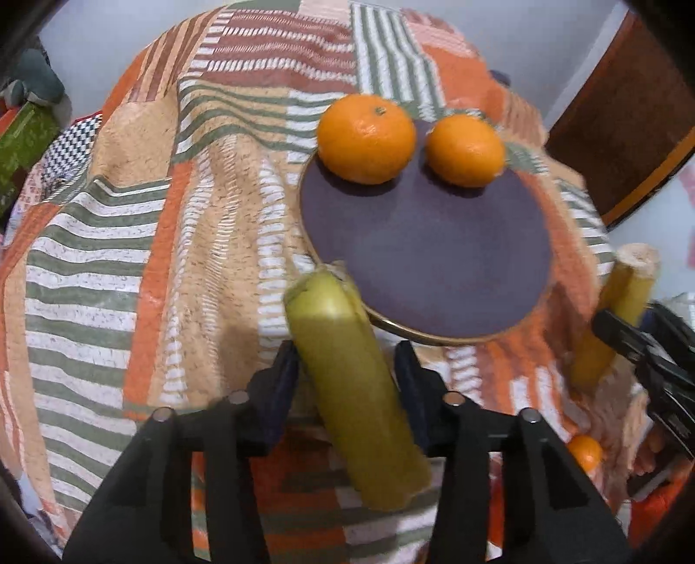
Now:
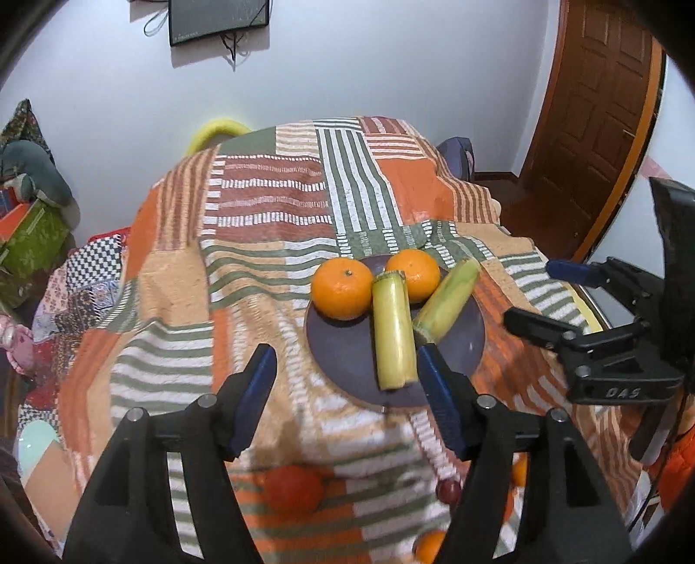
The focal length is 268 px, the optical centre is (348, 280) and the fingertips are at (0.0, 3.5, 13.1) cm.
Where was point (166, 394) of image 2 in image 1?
[83, 276]
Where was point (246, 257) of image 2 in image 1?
[234, 99]
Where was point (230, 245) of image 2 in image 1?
[216, 86]
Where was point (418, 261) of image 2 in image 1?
[478, 131]
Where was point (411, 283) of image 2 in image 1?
[469, 154]
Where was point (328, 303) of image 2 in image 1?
[341, 149]
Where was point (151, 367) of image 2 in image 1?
[78, 240]
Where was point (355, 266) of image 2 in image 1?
[391, 106]
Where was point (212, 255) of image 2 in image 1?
[189, 95]
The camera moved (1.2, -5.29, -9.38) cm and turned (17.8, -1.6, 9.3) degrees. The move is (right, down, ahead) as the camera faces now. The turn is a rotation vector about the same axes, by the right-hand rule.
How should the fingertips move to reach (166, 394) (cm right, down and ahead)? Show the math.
Same point in image 1: (83, 276)
Lens distortion: too large to triangulate
Depth ≈ 20.2 cm
Right of the camera ≈ -18.2 cm
Down from the camera ≈ 11.4 cm
From the fingertips = (right, down, depth) - fingertips = (-18.2, 11.4, 20.2) - (0.0, 3.5, 13.1) = (-18.2, 7.9, 7.1) cm
Between the fingers? no
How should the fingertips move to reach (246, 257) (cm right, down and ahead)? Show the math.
Same point in image 1: (234, 99)
Lens distortion: too large to triangulate
Depth ≈ 32.4 cm
Right of the camera ≈ -13.1 cm
Down from the camera ≈ -3.0 cm
From the fingertips = (right, down, depth) - fingertips = (-13.1, -3.0, 32.4) - (0.0, 3.5, 13.1) = (-13.1, -6.5, 19.3) cm
Between the fingers? no
